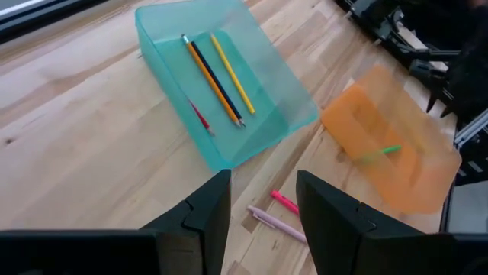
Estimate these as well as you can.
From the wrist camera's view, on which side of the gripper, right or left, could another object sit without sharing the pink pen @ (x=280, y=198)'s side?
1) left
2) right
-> 1
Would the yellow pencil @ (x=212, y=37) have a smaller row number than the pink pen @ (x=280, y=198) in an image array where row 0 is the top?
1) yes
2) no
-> 1
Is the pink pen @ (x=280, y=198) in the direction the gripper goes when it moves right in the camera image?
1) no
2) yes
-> 2
